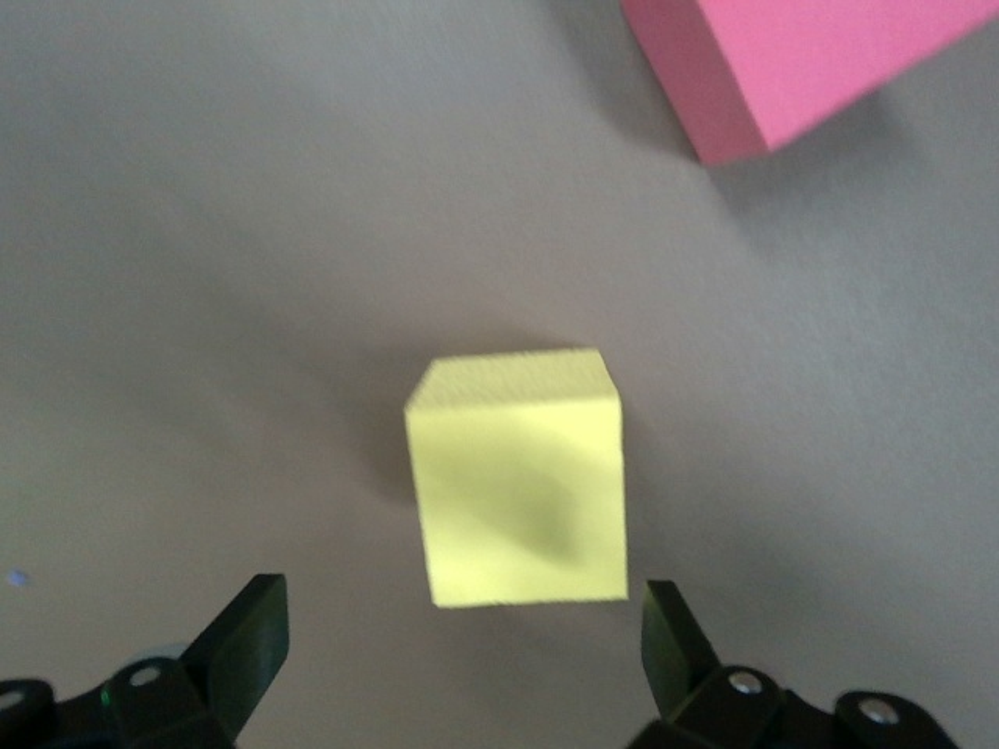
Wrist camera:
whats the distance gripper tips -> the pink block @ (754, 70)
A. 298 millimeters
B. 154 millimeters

B.

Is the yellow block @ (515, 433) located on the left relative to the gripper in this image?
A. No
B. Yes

A.

